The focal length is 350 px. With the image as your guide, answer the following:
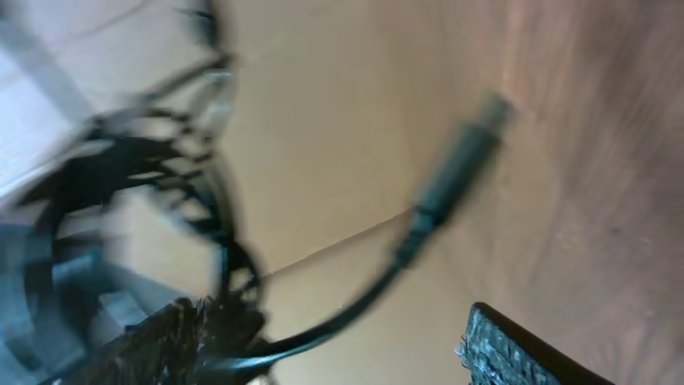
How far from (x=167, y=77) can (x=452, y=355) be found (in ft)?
2.954

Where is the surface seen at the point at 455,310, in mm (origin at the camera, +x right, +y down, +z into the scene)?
(325, 332, 961)

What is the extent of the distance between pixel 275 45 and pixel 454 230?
1.595 ft

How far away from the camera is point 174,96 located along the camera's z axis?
57.9cm

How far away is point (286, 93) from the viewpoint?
0.644 metres

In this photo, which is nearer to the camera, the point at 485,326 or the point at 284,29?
the point at 485,326

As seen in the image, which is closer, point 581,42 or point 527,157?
point 581,42

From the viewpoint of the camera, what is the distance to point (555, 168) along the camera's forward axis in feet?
0.826

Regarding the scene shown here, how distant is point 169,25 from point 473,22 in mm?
438

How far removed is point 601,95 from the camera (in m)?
0.179

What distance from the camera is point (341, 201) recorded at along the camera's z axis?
94.3cm

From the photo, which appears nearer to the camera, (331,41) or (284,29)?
(284,29)

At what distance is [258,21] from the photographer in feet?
1.756

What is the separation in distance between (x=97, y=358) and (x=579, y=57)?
23.0 cm

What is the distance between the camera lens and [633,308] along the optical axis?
24.7cm

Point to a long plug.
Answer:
(460, 160)

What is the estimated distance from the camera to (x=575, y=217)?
0.847ft

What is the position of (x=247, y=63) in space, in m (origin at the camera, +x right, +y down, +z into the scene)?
(-0.153, -0.213, 0.579)
